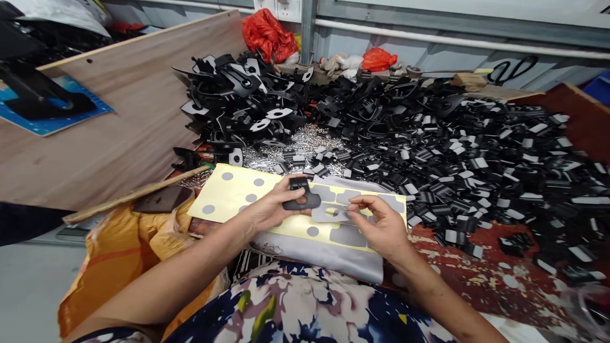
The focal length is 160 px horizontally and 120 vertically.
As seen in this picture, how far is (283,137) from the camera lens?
1.590 feet

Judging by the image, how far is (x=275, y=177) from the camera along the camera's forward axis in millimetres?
439

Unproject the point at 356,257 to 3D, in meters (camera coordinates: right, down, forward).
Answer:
(0.106, 0.234, 0.345)

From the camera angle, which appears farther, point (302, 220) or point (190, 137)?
point (190, 137)

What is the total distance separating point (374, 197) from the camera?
0.272m

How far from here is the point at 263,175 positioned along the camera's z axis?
430mm

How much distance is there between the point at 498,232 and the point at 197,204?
744 mm

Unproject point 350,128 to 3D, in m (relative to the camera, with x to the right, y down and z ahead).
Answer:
(0.134, -0.171, 0.470)

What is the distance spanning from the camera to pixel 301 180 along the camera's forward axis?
336mm

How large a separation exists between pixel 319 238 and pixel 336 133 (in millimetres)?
412

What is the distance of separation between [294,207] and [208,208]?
206 mm

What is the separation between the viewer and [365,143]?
1.607ft

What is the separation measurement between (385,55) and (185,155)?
796mm

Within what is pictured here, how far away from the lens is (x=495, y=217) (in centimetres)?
40.2

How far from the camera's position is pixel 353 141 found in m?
0.487

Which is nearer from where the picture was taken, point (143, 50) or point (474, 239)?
point (143, 50)

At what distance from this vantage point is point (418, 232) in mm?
396

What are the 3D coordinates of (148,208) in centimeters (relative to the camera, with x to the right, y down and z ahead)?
(-33.9, 10.6, 36.3)

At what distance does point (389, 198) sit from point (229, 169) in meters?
0.413

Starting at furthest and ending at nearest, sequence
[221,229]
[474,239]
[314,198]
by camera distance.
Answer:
[474,239] > [314,198] > [221,229]

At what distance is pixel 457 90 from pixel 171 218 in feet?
3.024

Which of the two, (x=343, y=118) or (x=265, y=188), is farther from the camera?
(x=343, y=118)

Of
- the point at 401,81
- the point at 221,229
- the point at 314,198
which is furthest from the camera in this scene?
the point at 401,81
